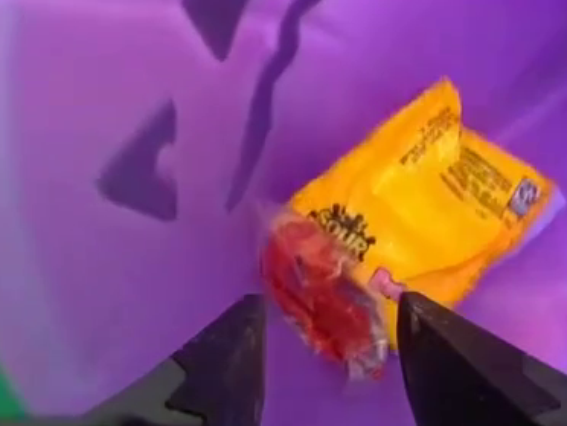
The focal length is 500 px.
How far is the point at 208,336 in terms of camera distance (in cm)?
8.0

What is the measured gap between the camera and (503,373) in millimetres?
67

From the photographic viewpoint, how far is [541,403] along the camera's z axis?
0.193 feet

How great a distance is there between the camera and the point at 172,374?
0.067 m

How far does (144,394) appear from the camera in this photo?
62 millimetres

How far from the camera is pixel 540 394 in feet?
0.198

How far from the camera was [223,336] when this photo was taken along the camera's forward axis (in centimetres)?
7.9

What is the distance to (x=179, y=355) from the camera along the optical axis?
73 mm

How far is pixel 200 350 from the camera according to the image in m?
0.075
